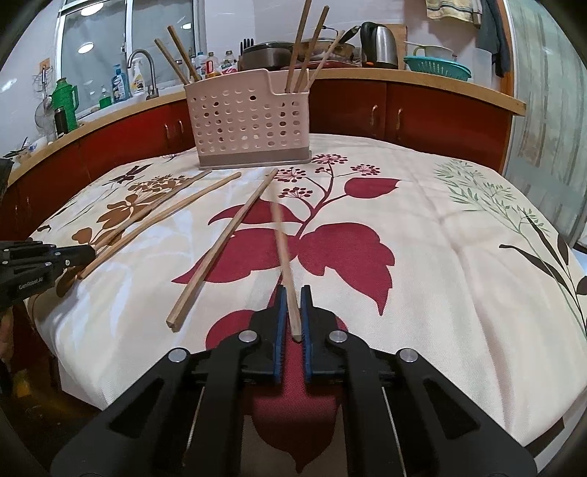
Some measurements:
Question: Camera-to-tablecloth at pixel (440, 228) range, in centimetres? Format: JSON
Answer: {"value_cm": 17.6}

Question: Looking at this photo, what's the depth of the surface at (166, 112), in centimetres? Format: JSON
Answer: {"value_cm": 70.7}

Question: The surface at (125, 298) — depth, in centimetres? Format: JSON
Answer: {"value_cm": 13.1}

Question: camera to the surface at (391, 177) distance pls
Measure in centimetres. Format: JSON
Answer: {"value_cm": 27.0}

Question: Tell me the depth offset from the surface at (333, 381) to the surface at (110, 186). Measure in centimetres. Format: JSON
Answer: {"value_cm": 28.6}

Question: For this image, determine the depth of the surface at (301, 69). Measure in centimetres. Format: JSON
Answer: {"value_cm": 26.7}

